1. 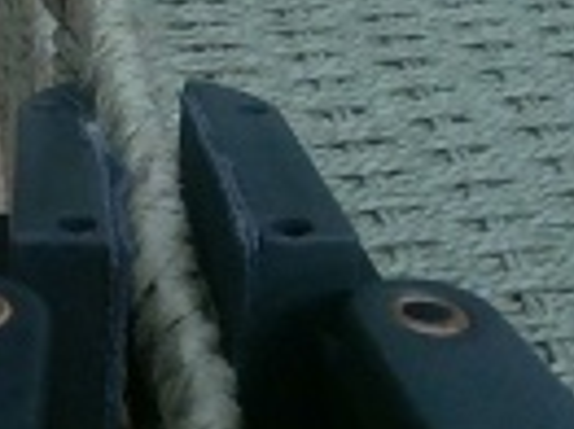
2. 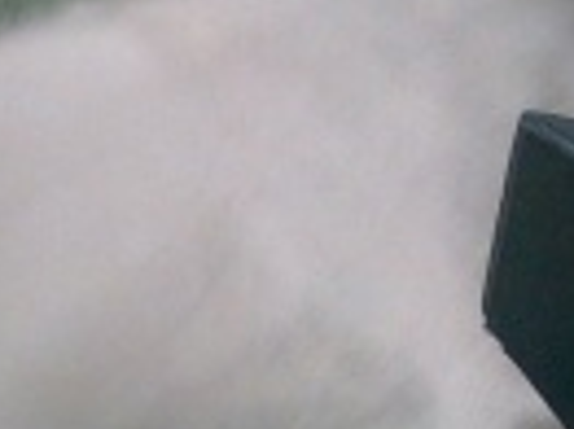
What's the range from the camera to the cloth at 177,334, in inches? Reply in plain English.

The cloth at 177,334 is at a depth of 7.0 in.

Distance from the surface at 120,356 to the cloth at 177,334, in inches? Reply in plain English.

A straight line from the cloth at 177,334 to the surface at 120,356 would be 0.5 in long.

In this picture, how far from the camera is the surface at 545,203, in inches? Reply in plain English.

The camera sees the surface at 545,203 at a depth of 3.7 in.

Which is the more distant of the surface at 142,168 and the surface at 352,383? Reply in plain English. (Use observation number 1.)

Comparing the surface at 142,168 with the surface at 352,383, the object at greater depth is the surface at 142,168.

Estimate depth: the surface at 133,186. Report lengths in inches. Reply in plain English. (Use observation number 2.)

Relative to the camera, the surface at 133,186 sits at a depth of 7.4 in.

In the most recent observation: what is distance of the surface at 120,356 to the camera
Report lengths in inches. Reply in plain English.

From the look of it, the surface at 120,356 is 6.8 in from the camera.

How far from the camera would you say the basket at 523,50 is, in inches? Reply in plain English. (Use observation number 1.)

The estimated depth of the basket at 523,50 from the camera is 11.0 in.

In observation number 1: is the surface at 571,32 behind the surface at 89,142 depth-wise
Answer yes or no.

Yes

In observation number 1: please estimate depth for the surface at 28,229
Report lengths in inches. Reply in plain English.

In camera coordinates, the surface at 28,229 has a depth of 3.1 in.

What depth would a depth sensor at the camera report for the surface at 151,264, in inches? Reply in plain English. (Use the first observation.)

Relative to the camera, the surface at 151,264 sits at a depth of 3.5 in.

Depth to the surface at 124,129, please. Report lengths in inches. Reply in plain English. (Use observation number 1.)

The depth at the surface at 124,129 is 3.8 in.

